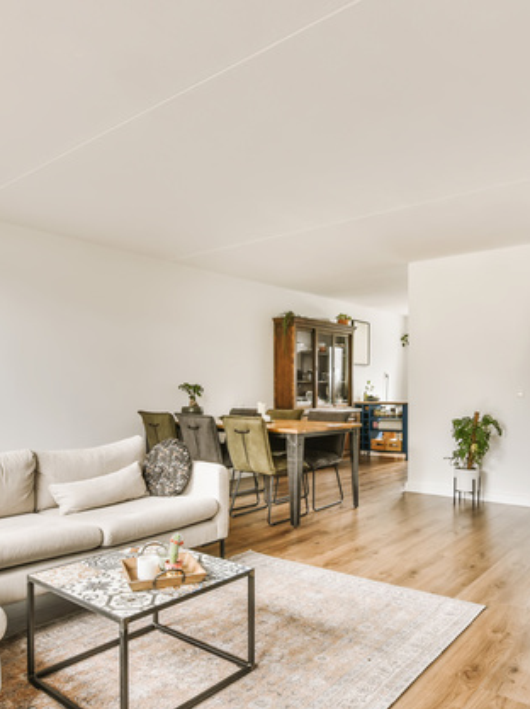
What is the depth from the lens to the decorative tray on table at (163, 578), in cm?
204.1
